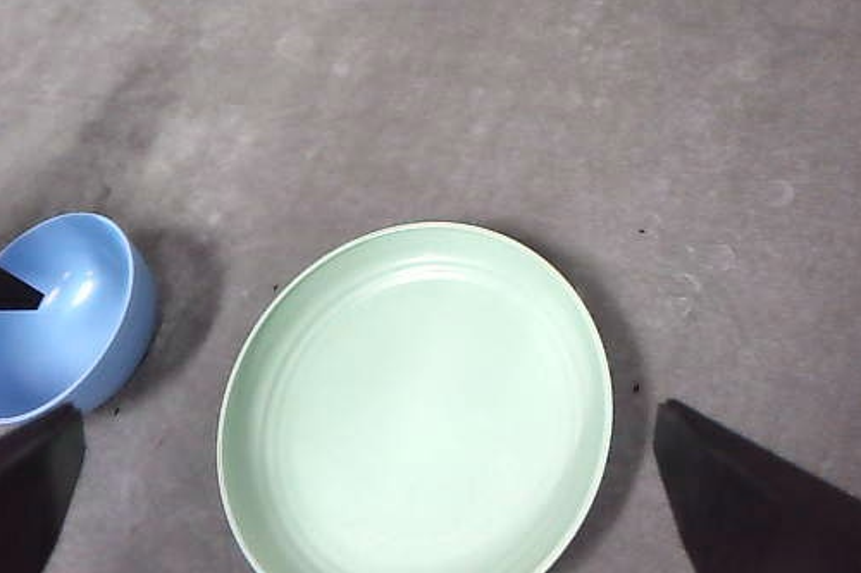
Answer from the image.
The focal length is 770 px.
The lateral correction needed for the bowl near x=54, y=317 is to the left.
Along the tool axis, the bowl near x=54, y=317 sits beyond the tool tip by 35.1 centimetres.
Compared with the jaws, the plate near x=415, y=424 is off to the right.
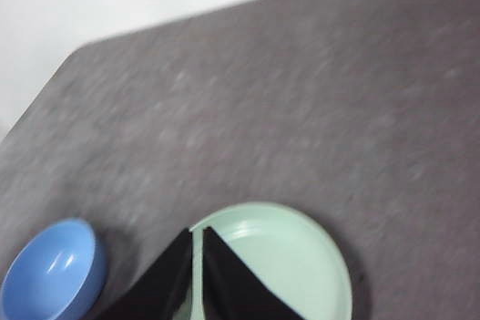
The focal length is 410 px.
The lateral correction needed for the plate near x=289, y=266 is to the right.
Along the tool axis, the plate near x=289, y=266 sits beyond the tool tip by 21.4 centimetres.
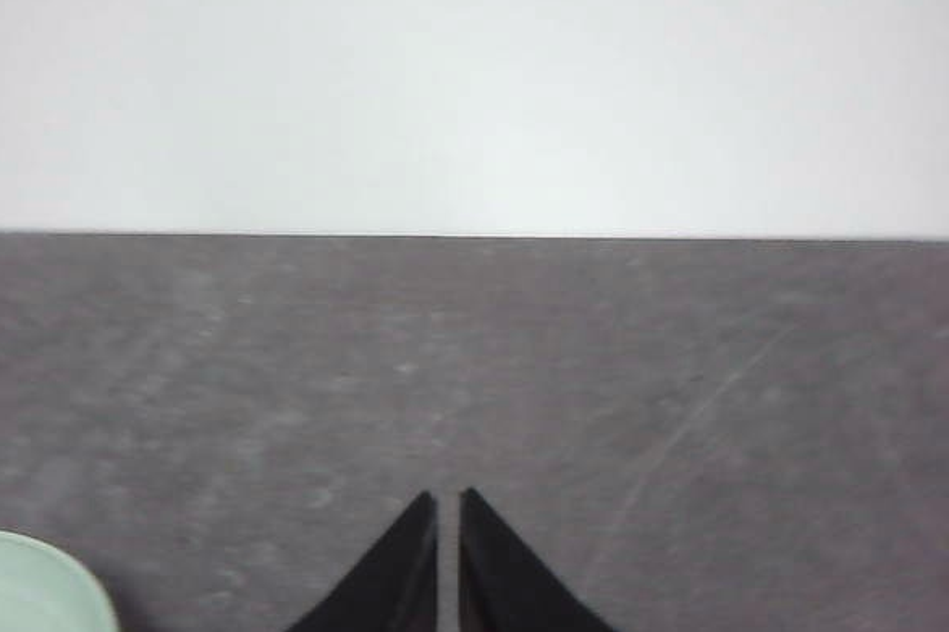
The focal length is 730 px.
The lateral correction needed for the green plate near x=2, y=624 is to the left.
Along the tool axis, the green plate near x=2, y=624 sits beyond the tool tip by 11.8 centimetres.
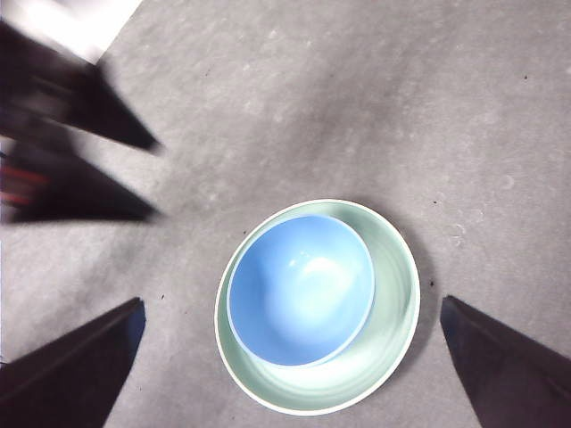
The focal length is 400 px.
The lateral correction needed for the green plate near x=392, y=294 is to the right.
Along the tool axis, the blue bowl near x=298, y=290 sits beyond the tool tip by 24.0 centimetres.
